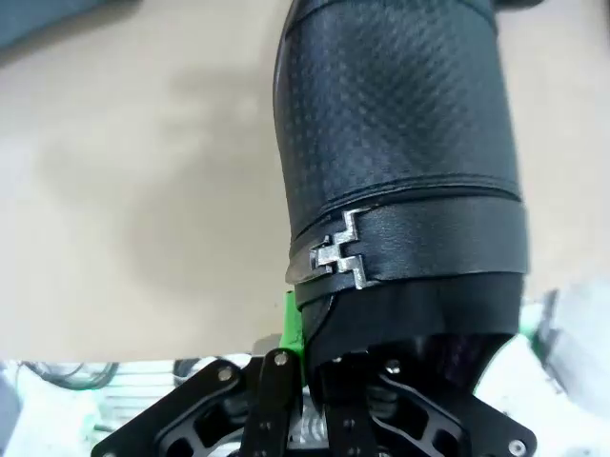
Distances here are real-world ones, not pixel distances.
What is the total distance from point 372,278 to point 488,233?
0.120ft

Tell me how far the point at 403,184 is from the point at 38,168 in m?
0.288

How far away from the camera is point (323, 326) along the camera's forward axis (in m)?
0.101

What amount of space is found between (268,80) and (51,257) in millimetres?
245

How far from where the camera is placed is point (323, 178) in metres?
0.106

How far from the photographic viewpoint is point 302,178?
0.367 feet

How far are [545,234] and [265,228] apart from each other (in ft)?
0.982

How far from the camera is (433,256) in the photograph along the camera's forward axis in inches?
3.54

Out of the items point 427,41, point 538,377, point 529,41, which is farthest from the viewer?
point 538,377

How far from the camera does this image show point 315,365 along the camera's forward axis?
0.101 meters

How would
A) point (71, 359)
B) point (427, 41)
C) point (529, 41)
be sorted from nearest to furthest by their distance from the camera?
point (427, 41) < point (529, 41) < point (71, 359)

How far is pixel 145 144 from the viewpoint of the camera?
0.770ft

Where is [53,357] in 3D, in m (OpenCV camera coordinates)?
(-0.284, 0.133, 0.298)

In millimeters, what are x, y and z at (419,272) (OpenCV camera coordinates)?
(31, 9, 90)

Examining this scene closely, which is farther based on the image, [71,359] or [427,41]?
[71,359]

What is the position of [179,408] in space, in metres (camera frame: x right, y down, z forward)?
(-0.035, 0.047, 0.084)

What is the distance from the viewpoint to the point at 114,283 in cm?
27.3

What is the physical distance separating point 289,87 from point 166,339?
0.273 metres

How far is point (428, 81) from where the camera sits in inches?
3.62

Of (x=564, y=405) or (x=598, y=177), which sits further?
(x=564, y=405)

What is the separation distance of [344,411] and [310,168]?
0.241ft

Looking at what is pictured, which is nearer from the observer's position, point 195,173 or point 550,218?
point 195,173

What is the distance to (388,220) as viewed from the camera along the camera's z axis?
0.312 ft
